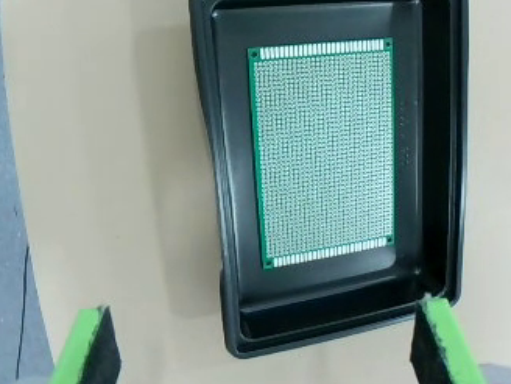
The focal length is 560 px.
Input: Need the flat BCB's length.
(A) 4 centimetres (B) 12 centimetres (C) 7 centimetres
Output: B
